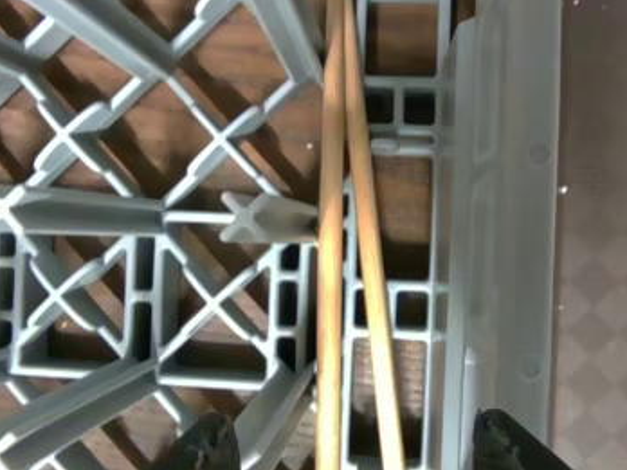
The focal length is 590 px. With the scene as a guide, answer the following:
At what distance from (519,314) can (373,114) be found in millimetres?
105

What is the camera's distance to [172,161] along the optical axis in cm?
21.3

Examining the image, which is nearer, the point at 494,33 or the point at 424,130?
the point at 494,33

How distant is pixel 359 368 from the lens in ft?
0.65

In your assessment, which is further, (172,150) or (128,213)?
(172,150)

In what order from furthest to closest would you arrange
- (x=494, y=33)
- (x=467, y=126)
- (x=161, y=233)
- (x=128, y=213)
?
(x=161, y=233) > (x=128, y=213) > (x=467, y=126) > (x=494, y=33)

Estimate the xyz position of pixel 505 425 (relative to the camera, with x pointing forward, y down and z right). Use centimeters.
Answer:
(8.2, 2.7, 2.7)

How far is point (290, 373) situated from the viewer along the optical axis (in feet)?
0.63

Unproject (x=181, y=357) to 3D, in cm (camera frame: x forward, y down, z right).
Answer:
(20.7, 4.3, -4.6)

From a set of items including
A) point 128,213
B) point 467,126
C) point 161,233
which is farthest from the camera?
point 161,233

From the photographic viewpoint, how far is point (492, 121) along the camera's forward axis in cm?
12.0

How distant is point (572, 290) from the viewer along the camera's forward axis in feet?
0.65

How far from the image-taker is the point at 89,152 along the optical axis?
0.650 ft

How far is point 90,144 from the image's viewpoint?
204 mm

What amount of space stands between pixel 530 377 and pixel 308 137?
0.409 ft

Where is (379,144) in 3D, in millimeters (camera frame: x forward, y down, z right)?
(193, -30, 22)

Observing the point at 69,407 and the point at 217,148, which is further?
the point at 217,148

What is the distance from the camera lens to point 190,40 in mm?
204

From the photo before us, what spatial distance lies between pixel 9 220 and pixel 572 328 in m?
0.17

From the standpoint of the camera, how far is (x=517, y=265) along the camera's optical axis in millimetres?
108

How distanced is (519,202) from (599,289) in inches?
4.29

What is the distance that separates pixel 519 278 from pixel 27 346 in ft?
0.57

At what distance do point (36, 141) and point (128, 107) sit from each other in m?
0.04
